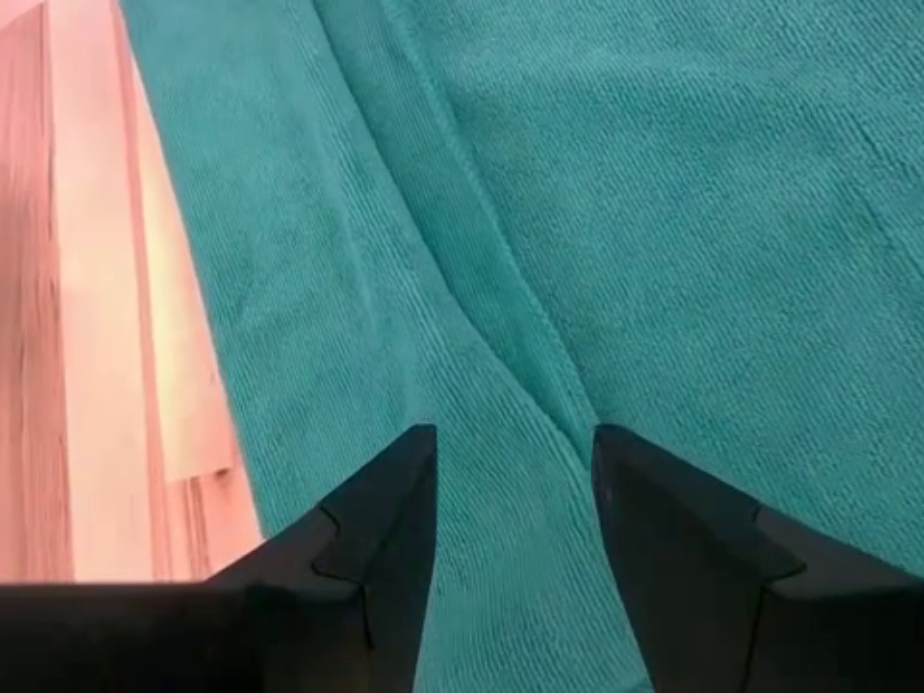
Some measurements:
| TCP to the cloth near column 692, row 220 along tool axis | 2 in. |
| Vertical gripper aim correction toward the cloth (wrist cam) | Up. |
